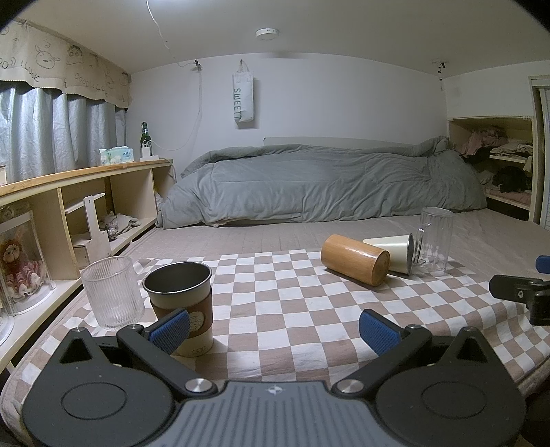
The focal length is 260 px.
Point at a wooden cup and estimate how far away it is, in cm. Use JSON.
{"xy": [365, 263], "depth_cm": 42.9}
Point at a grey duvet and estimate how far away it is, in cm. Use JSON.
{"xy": [287, 182], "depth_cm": 118.8}
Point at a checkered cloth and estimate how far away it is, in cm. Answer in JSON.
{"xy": [285, 315], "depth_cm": 38.3}
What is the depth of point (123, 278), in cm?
26.8
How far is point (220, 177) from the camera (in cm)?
117.8
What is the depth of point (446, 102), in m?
1.388
